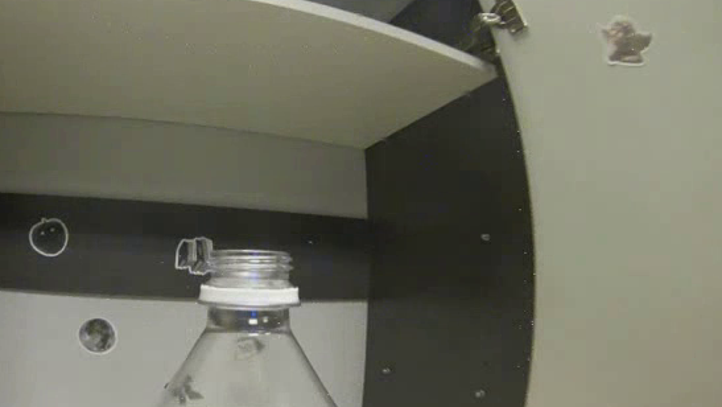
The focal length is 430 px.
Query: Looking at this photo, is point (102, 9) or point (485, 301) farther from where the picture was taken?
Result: Point (485, 301).
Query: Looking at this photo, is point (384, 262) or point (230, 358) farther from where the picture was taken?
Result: Point (384, 262).
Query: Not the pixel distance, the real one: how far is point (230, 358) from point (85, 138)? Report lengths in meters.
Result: It's about 0.384 meters.
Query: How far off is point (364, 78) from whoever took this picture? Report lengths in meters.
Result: I'd estimate 0.378 meters.
